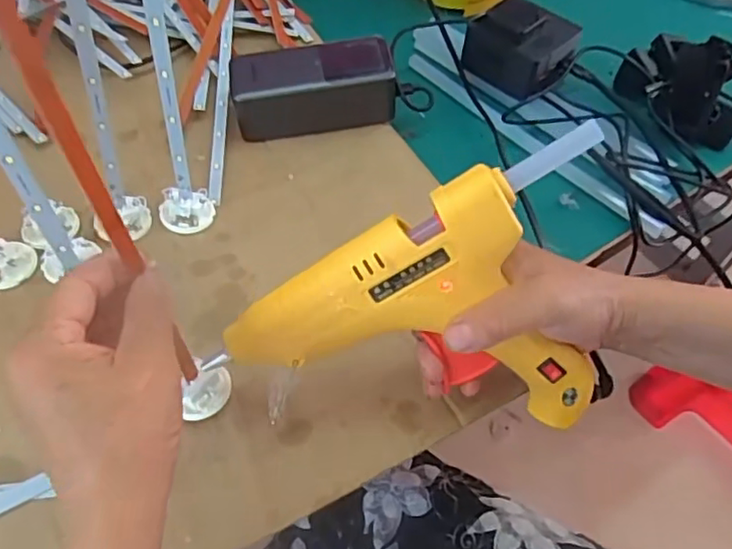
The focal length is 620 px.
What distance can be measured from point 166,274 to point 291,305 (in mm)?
138

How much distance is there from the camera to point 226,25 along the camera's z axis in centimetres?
56.0

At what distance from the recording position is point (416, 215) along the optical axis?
0.488m

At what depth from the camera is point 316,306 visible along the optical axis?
12.65 inches

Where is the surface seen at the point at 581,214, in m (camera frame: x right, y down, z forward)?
(0.171, -0.047, 0.492)

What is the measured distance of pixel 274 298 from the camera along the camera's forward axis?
1.079ft

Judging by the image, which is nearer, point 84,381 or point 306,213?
point 84,381

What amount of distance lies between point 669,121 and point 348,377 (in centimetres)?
35.5

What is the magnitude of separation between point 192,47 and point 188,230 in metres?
0.206

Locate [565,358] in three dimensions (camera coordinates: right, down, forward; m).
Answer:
(0.108, 0.046, 0.338)

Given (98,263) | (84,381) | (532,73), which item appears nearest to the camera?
(84,381)

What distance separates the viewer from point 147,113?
0.513 meters

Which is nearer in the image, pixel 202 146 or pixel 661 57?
pixel 202 146

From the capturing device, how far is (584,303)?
1.044 feet

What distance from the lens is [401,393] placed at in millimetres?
387

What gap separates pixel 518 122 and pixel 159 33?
1.037 feet

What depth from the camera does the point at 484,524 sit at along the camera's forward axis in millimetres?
539

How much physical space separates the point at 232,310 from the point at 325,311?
11.1cm

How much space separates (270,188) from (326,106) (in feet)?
0.266

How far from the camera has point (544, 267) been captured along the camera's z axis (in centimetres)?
31.8

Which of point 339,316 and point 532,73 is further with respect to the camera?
point 532,73

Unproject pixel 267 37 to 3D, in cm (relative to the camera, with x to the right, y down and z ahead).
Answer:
(-9.2, -22.3, 57.7)

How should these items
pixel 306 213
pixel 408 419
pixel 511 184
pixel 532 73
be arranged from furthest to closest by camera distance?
pixel 532 73
pixel 306 213
pixel 408 419
pixel 511 184
